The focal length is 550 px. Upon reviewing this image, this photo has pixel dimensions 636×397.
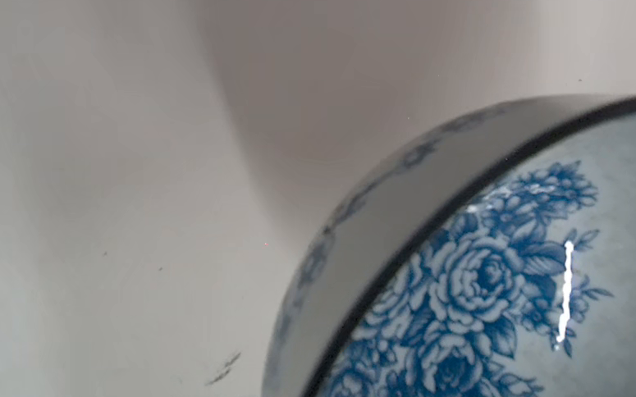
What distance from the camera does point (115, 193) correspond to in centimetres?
14.4

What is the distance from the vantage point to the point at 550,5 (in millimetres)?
252

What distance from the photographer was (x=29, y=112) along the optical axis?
125mm

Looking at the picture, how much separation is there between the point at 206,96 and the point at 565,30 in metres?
0.190

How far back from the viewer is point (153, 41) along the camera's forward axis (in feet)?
0.457

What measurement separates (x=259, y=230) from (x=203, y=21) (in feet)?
0.208

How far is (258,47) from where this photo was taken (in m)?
0.160

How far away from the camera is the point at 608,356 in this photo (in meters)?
0.146

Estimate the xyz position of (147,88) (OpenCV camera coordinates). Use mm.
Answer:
(-46, -28, 142)

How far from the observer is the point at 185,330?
0.168m

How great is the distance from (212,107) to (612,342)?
115 mm

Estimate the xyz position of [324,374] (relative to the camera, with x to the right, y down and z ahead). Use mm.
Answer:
(0, 22, 79)

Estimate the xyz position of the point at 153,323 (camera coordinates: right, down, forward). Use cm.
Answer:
(-4.8, 3.2, 16.0)

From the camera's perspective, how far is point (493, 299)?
0.141 meters

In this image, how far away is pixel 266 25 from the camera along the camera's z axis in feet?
0.525
